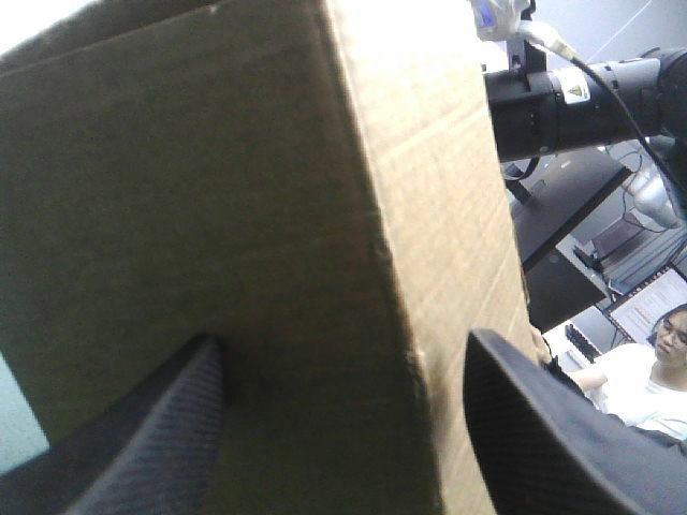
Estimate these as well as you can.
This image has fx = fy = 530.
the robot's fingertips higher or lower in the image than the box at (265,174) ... lower
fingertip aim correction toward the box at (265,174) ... 0.016 m left, 0.046 m up
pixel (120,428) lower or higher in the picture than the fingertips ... lower
